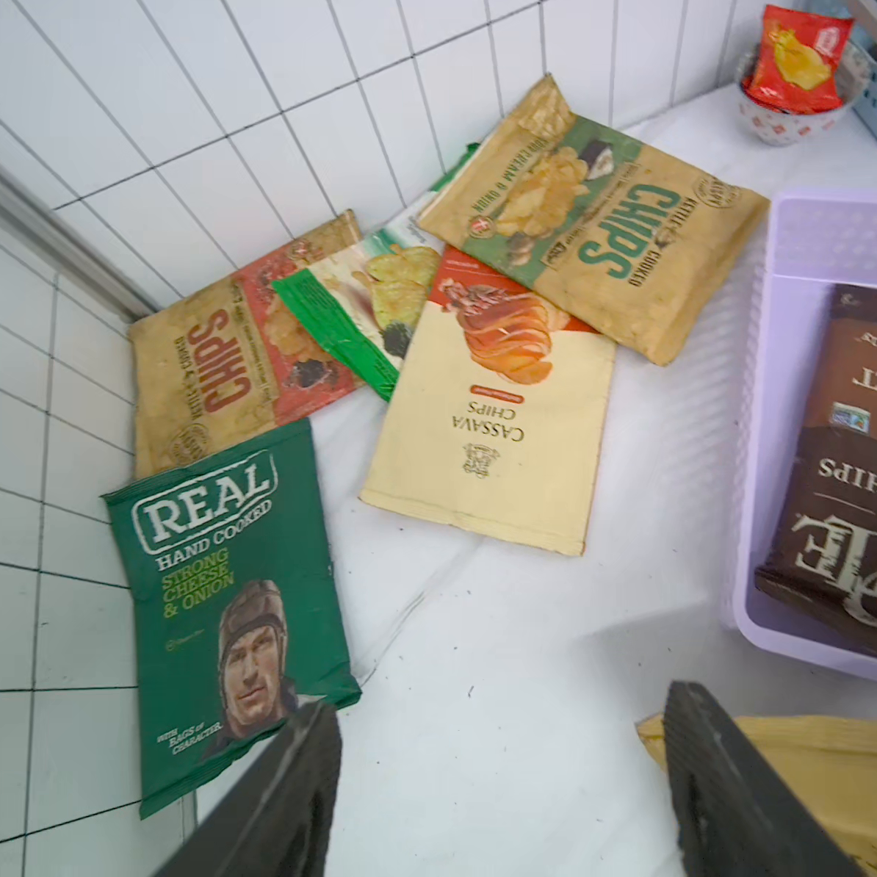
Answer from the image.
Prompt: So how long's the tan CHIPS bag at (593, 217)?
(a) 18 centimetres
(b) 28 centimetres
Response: b

